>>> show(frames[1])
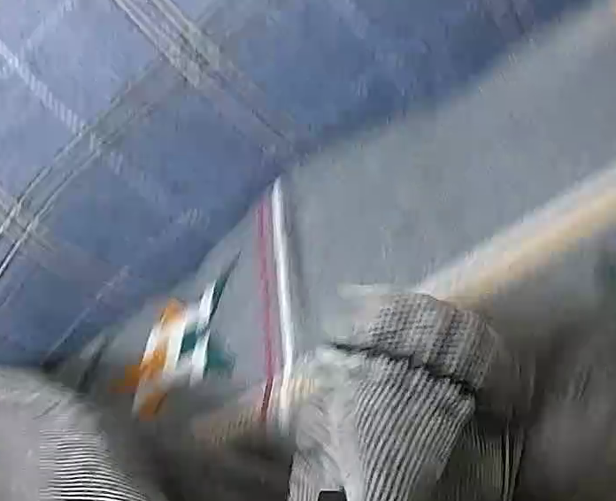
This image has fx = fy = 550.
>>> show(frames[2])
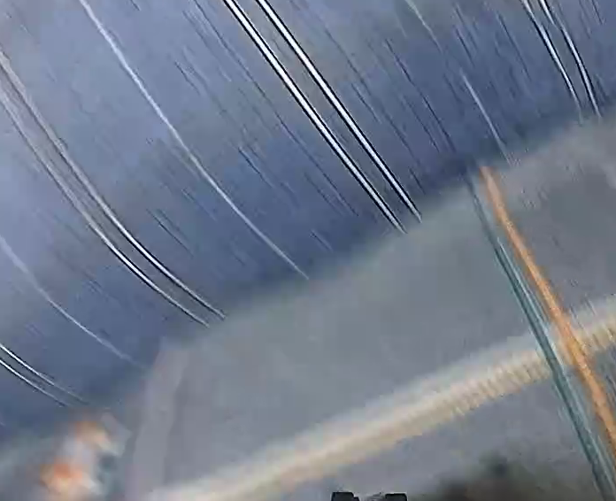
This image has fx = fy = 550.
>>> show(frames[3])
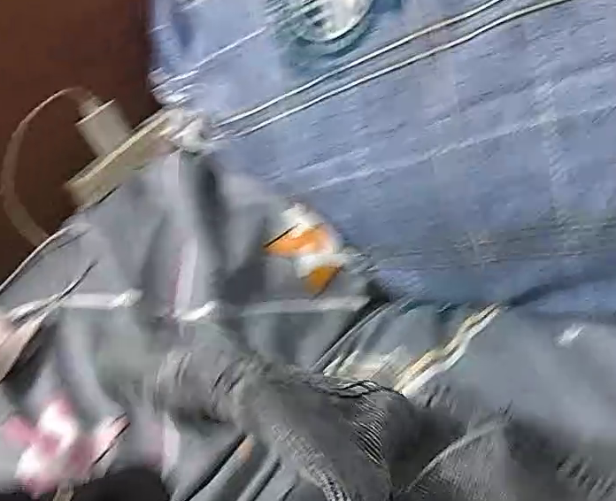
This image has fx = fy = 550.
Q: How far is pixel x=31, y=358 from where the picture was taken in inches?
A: About 15.1 inches from the camera.
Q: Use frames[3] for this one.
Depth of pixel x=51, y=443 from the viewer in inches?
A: It's 13.2 inches away.
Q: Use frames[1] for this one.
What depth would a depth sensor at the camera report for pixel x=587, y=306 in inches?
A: Pixel x=587, y=306 sits about 5.2 inches away.
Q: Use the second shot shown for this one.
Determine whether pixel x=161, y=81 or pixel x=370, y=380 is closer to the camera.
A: Should be pixel x=370, y=380.
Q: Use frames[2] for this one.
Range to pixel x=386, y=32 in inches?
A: It's 10.9 inches away.
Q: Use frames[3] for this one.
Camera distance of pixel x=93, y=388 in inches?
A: 14.6 inches.
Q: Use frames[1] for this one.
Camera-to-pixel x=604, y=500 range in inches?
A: It's 4.0 inches away.
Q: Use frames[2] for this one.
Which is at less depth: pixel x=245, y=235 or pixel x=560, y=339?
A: That would be pixel x=560, y=339.
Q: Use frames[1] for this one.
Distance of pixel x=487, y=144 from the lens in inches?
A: That's 7.7 inches.
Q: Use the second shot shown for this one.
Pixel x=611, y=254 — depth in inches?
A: Maybe 8.4 inches.
